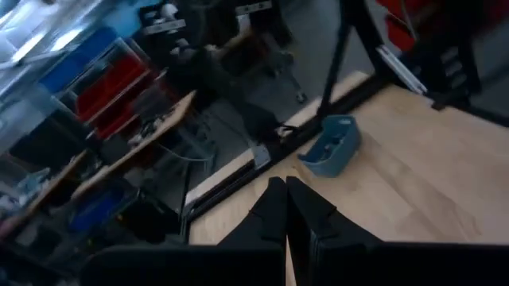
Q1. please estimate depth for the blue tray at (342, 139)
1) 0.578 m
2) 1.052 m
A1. 1)

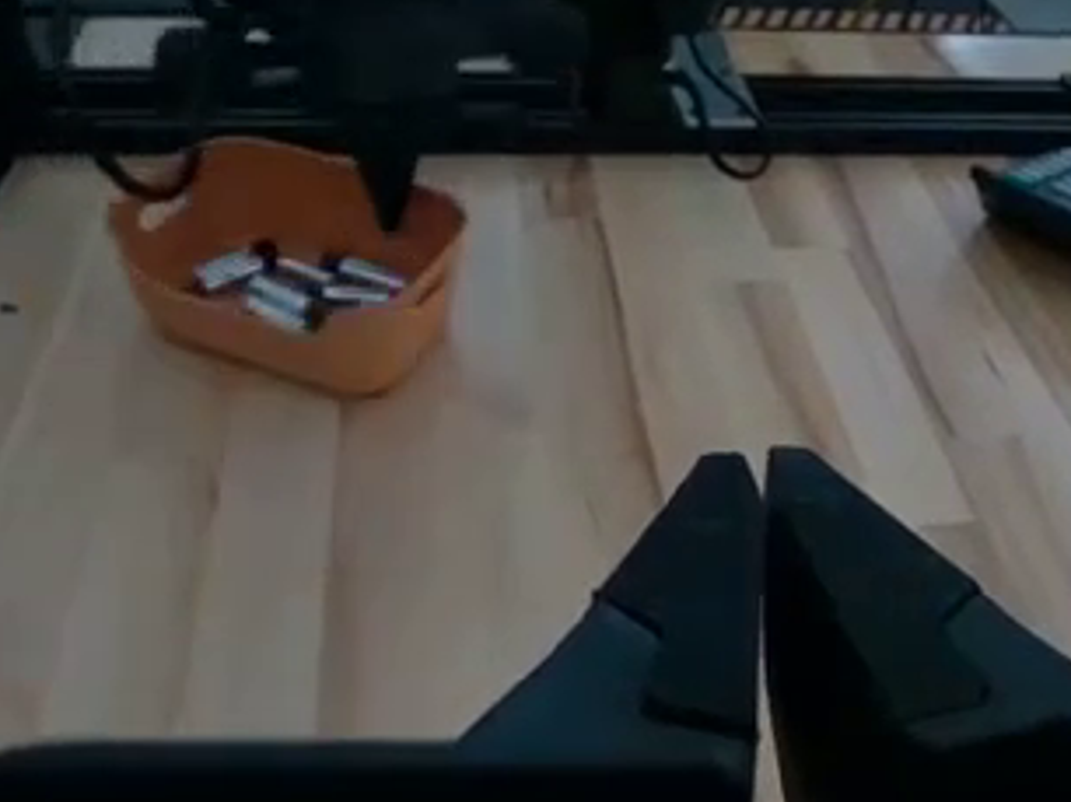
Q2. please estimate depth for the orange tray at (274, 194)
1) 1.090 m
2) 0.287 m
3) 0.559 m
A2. 3)

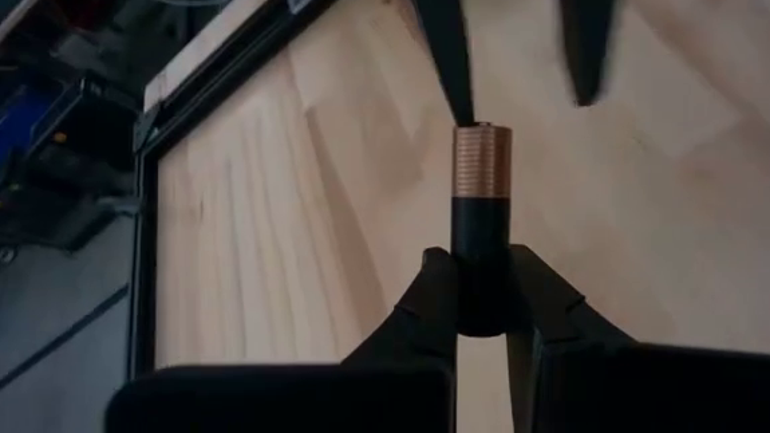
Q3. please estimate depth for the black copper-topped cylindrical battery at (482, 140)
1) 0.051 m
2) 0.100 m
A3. 2)

